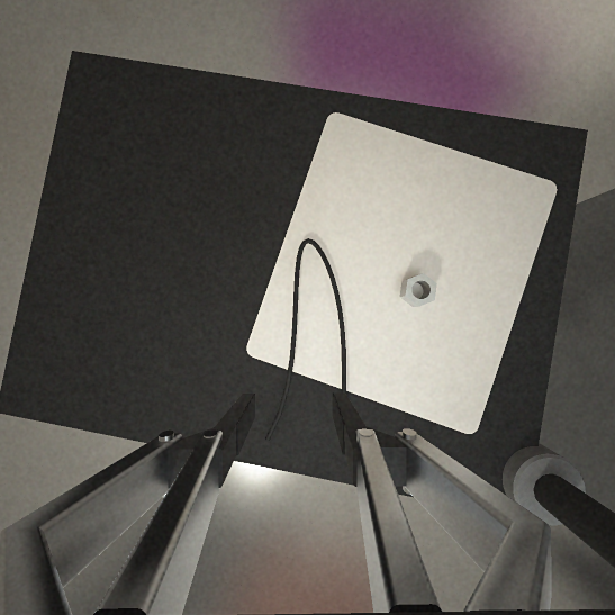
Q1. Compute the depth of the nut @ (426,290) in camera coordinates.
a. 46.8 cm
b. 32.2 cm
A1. b. 32.2 cm

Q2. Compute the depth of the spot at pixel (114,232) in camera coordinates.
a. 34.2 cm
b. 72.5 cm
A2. a. 34.2 cm

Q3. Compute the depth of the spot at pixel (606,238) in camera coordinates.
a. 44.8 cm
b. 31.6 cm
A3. a. 44.8 cm

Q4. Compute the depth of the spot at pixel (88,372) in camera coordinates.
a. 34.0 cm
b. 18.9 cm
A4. a. 34.0 cm

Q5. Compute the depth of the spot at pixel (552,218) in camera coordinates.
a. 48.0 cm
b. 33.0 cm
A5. b. 33.0 cm

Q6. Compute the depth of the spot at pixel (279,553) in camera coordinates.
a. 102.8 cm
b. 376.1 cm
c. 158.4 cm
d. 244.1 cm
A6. a. 102.8 cm

